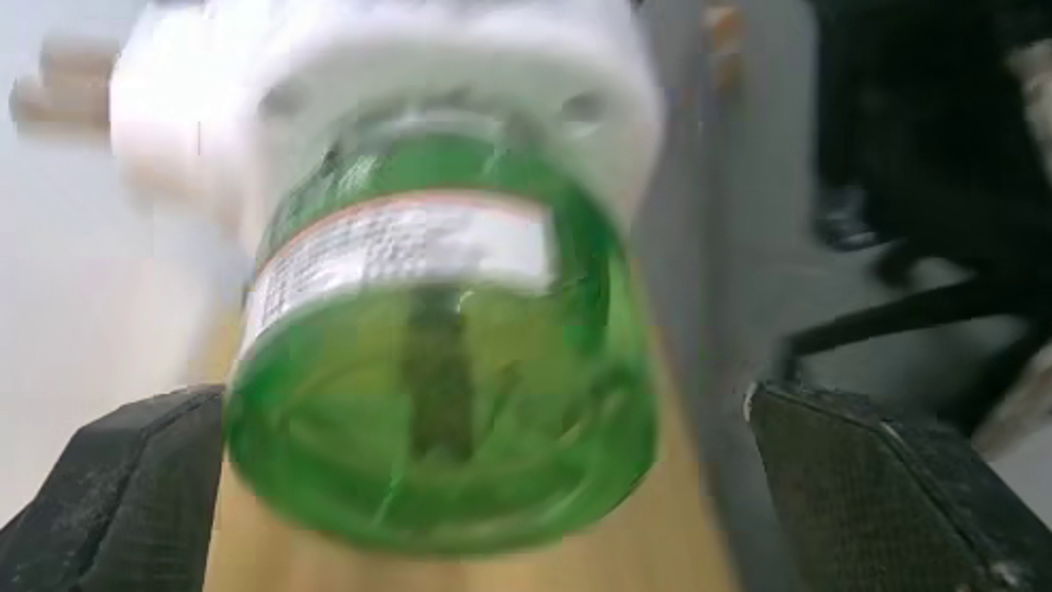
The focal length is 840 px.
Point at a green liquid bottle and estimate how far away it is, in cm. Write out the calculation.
Location: (356, 433)
Edges: (441, 124), (441, 554)
Size in pixels = 554 - 124 = 430 px
Real size ~ 5.3 cm
Distance = focal length * real size / size in pixels = 840 * 5.3 / 430 = 10.4 cm
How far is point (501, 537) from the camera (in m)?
0.105
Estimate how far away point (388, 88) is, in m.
0.101
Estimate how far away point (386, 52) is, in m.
0.098
